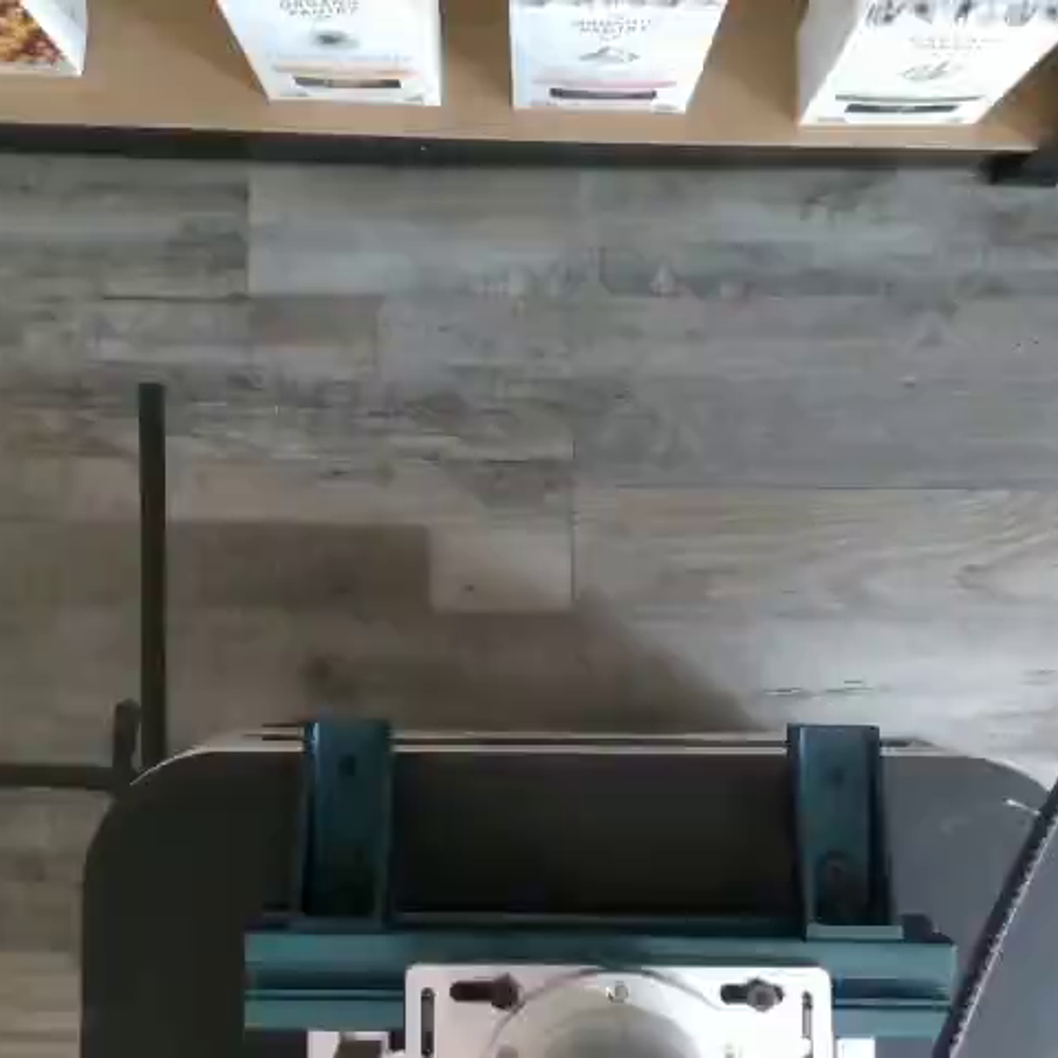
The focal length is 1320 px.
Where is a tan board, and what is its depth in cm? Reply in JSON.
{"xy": [168, 67], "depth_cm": 93.1}
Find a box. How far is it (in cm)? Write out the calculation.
Location: (878, 60)
Edge pixels: (799, 62), (1037, 62)
Span in pixels = 1037 - 799 = 238 px
Physical span ≈ 15.4 cm
Depth = focal length * physical span / span in pixels = 1320 * 15.4 / 238 = 85.4 cm
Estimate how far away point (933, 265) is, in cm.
99.3
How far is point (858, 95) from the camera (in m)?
0.853
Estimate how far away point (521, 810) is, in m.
0.653
